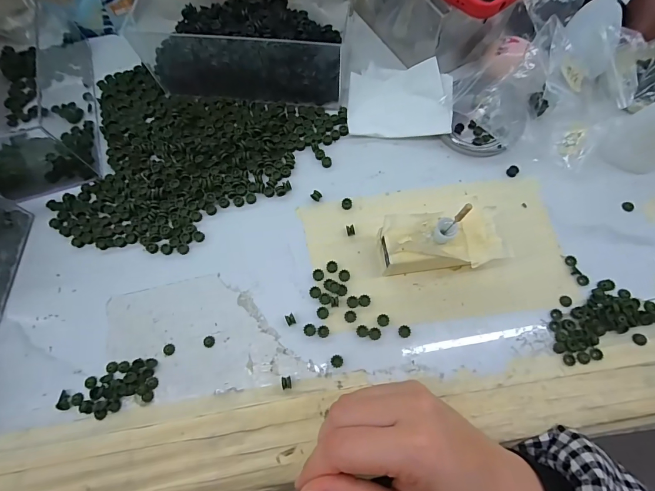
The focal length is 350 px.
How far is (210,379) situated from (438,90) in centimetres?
30.0

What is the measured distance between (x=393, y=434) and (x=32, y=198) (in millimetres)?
336

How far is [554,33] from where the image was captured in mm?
269

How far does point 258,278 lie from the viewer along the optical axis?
0.274m

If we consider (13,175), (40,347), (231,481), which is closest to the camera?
(231,481)

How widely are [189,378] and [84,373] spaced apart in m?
0.078

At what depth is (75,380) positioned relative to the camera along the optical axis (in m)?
0.252

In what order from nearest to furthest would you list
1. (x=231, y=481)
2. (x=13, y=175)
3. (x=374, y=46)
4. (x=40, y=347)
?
(x=231, y=481)
(x=40, y=347)
(x=13, y=175)
(x=374, y=46)

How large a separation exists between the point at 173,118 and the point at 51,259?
0.514ft

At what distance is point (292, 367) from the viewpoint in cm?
25.0

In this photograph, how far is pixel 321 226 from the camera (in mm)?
286

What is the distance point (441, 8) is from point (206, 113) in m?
0.218

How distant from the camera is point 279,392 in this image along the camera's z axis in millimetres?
243

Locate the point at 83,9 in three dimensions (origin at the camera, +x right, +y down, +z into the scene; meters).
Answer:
(-0.242, -0.234, 0.344)

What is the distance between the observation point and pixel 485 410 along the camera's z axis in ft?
0.773

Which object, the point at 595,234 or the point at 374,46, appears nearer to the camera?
the point at 595,234

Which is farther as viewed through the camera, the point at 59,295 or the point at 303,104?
the point at 303,104

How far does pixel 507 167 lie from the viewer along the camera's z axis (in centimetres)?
29.4

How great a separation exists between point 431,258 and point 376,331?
66 mm

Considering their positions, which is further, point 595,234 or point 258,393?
point 595,234

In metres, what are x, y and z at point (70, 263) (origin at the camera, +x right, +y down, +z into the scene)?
(-0.209, 0.015, 0.282)

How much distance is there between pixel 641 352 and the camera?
0.242 metres

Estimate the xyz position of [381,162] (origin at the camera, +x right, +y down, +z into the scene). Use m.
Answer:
(0.047, -0.073, 0.306)
